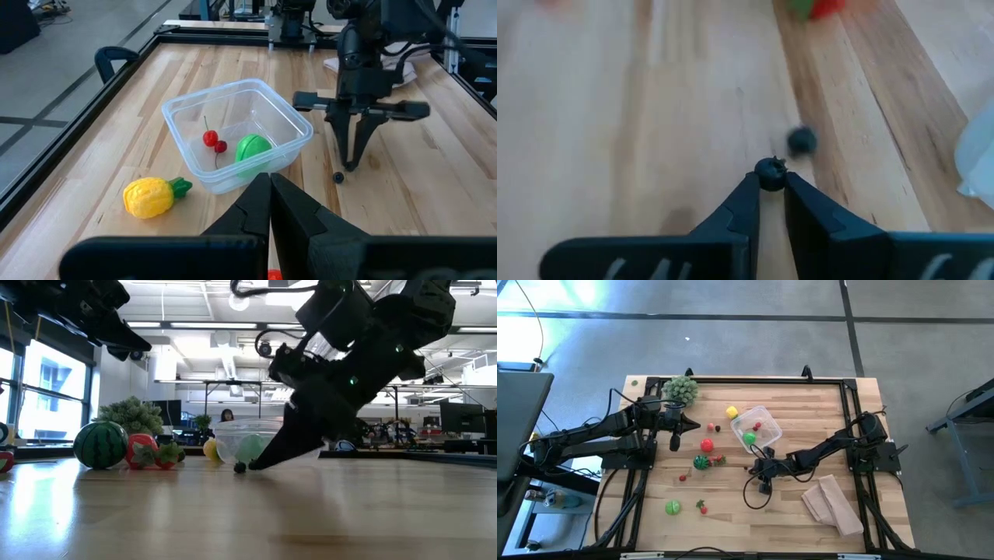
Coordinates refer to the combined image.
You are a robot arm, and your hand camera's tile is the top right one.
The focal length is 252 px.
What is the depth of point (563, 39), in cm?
17.2
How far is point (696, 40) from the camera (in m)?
0.167
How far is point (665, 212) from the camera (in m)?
0.115
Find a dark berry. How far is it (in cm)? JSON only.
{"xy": [770, 173], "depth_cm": 10.6}
